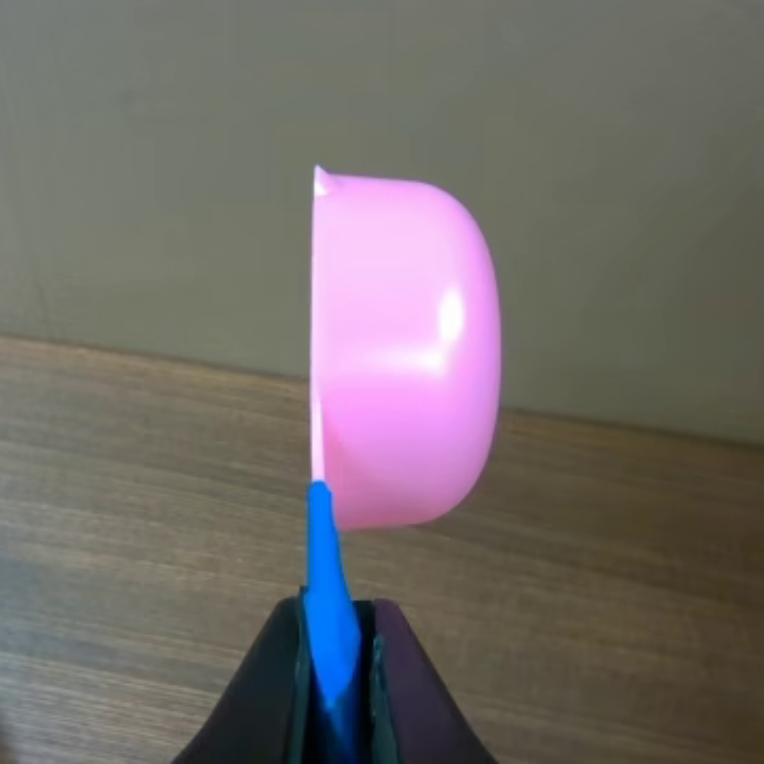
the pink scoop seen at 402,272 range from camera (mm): 112
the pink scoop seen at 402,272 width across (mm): 31
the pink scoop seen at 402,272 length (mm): 61
